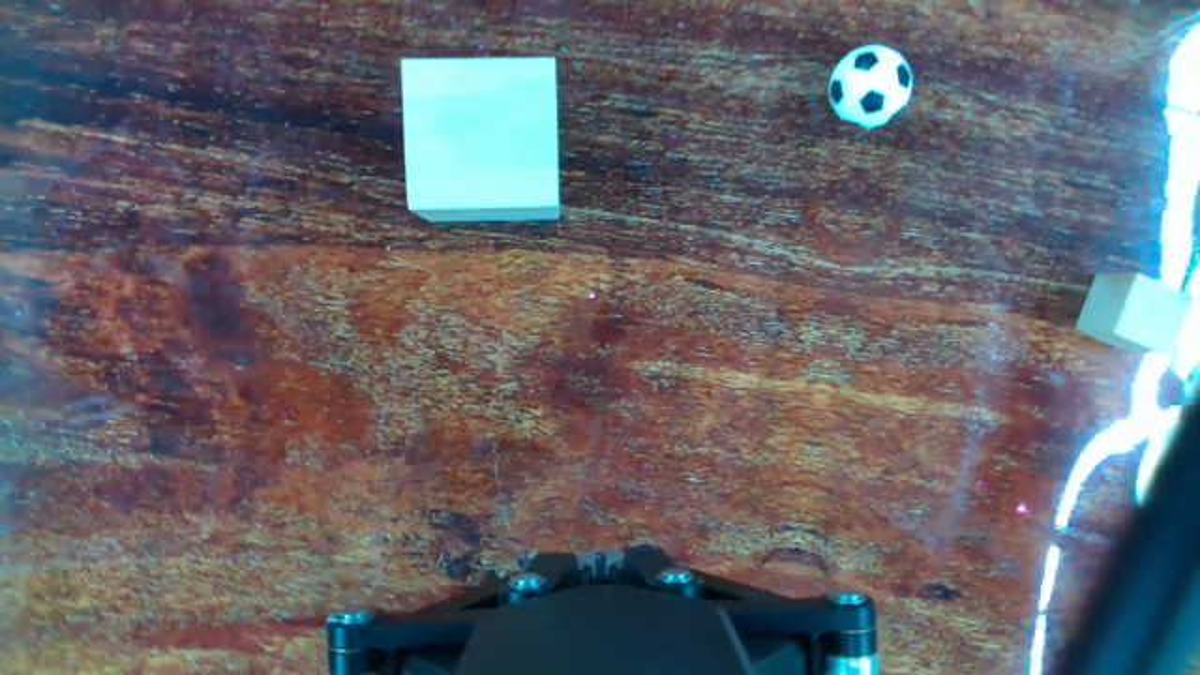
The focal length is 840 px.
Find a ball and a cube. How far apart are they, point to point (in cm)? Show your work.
Ball: at (872, 74), depth ≈ 37.2 cm
Cube: at (480, 102), depth ≈ 33.9 cm
Difference across the image ≈ 16.8 cm
Depth difference = 37.2 - 33.9 = 3.3 cm
Total distance = √(difference across the image² + depth difference²) = √(16.8² + 3.3²) = 17.1 cm
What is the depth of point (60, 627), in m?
0.404
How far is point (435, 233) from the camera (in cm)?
40.1
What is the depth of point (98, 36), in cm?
38.4
